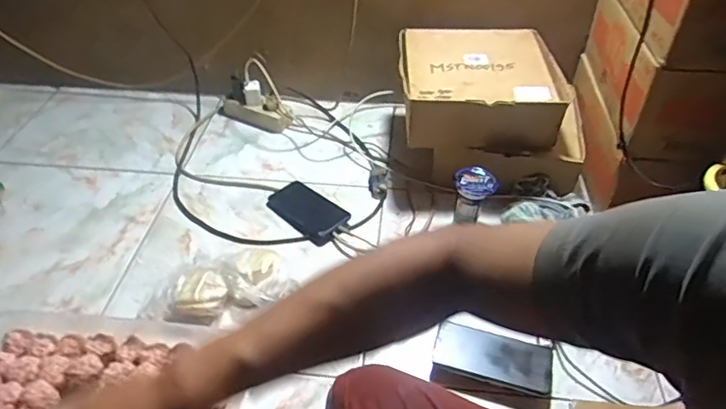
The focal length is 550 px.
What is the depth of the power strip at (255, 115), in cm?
117.1
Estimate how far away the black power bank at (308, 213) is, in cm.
96.2
